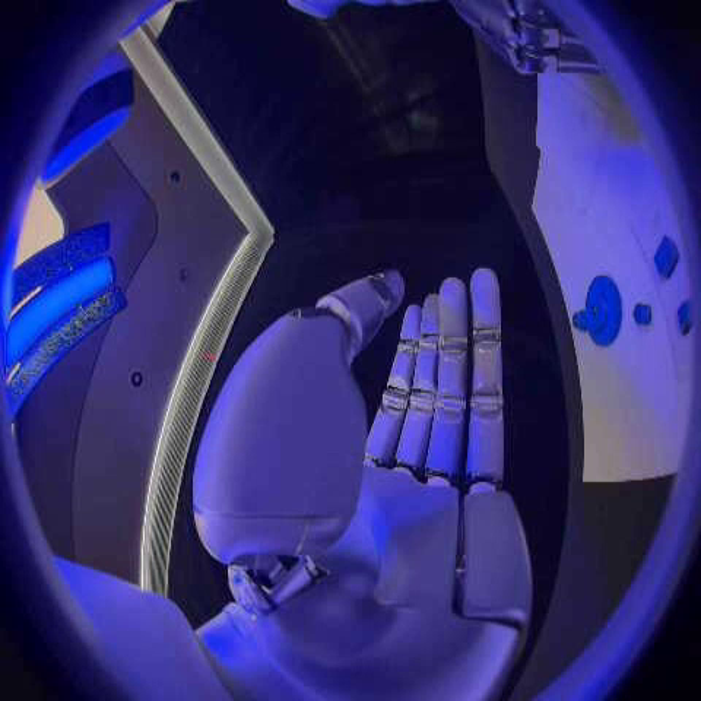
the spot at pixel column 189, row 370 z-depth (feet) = 3.5
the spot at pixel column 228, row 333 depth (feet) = 4.1
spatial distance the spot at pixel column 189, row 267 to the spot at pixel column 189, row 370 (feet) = 1.9
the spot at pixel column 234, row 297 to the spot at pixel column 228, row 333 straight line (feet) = 0.8
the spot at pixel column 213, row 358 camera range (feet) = 3.9
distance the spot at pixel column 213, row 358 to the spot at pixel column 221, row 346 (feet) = 0.3
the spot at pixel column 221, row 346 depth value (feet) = 4.0
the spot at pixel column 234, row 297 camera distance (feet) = 4.3
